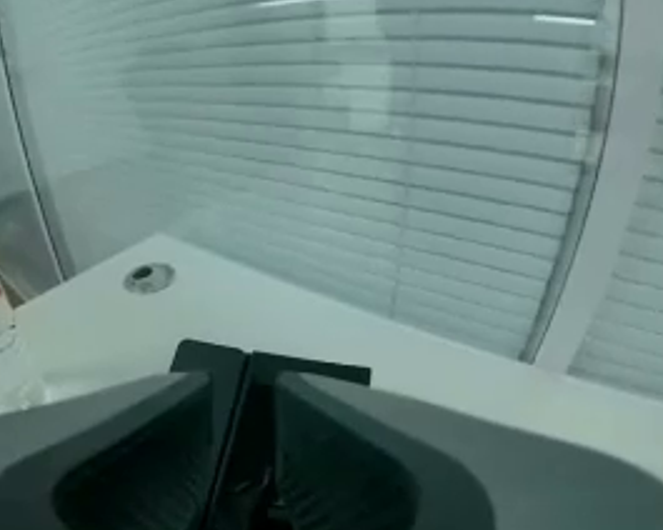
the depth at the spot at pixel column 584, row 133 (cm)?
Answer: roughly 27.5cm
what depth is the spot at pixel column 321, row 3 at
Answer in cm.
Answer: roughly 30.8cm
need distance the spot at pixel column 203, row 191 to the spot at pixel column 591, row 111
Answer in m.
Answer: roughly 0.457m
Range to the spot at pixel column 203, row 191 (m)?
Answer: roughly 0.502m
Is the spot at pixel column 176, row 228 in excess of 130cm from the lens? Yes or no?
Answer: no
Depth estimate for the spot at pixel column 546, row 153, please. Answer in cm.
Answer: roughly 29.7cm
